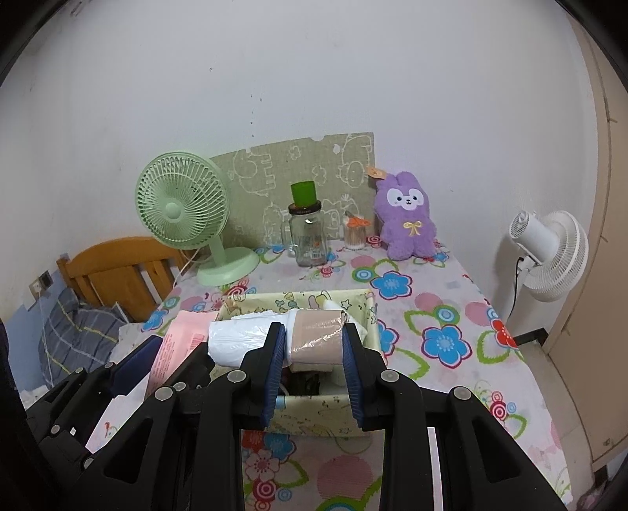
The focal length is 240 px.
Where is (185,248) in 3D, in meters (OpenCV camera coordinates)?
(-0.279, -0.046, 0.479)

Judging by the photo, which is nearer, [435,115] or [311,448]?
[311,448]

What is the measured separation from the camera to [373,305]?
26.9cm

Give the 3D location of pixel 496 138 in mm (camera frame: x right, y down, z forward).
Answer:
(537, -380, 471)

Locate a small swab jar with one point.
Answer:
(355, 236)

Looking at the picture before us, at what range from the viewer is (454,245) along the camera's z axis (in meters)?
0.658

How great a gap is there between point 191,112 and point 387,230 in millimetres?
600

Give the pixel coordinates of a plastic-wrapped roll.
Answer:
[314,330]

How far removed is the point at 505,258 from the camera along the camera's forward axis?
66.2 centimetres

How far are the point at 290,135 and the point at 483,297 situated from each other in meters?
0.563

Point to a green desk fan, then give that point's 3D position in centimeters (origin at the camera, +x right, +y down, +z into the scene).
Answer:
(181,212), at (-25.1, -10.8, 40.7)

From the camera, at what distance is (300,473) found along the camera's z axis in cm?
19.1

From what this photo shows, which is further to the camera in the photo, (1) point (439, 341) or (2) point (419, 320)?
(2) point (419, 320)

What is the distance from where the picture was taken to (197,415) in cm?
6.2

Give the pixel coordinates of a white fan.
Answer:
(550, 252)

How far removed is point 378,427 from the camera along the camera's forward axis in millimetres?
65

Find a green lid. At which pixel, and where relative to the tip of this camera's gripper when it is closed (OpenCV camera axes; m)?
(303, 194), offset (-0.018, -0.190, 0.354)

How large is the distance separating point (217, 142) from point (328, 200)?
34.1 cm

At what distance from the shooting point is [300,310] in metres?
0.131

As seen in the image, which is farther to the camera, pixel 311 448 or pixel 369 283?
pixel 369 283

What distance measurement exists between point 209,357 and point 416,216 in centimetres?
50.4

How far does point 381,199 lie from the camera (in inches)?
21.18

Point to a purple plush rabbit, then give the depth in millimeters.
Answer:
(406, 220), 501 millimeters
